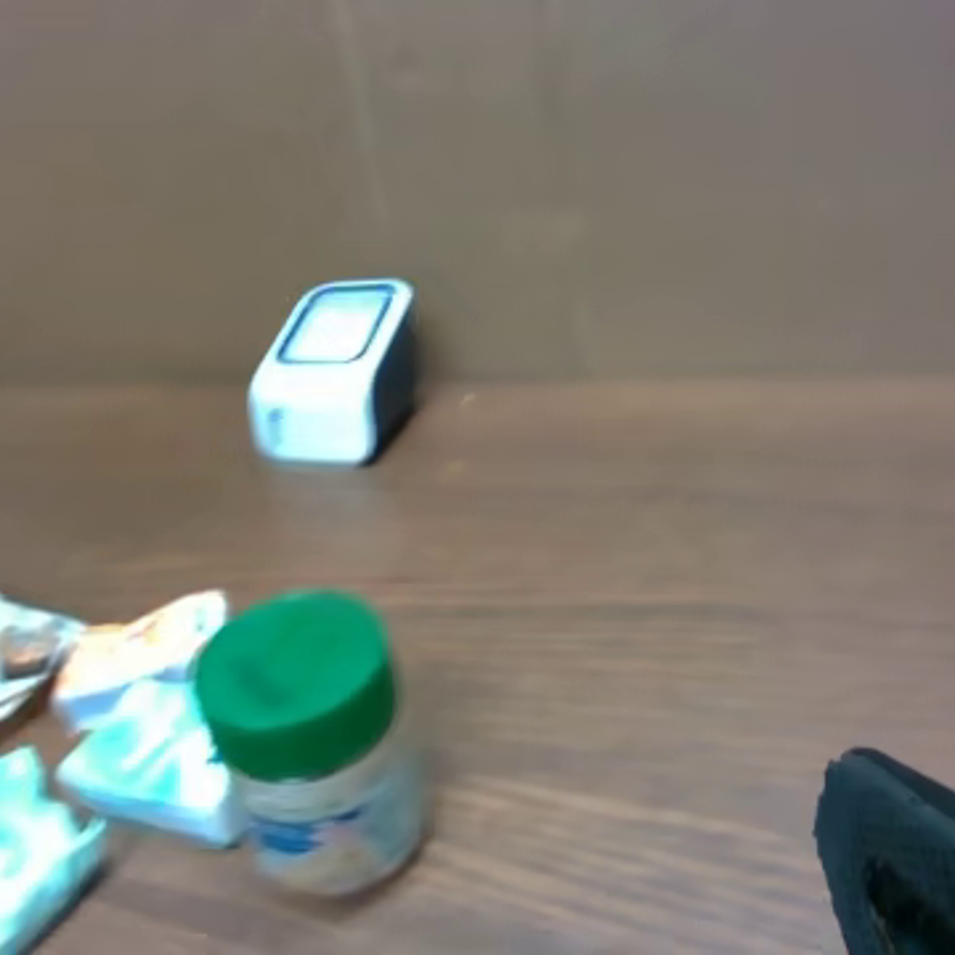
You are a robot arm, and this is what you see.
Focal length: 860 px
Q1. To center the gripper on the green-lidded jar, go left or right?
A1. left

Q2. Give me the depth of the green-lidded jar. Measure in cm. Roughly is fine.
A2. approximately 25 cm

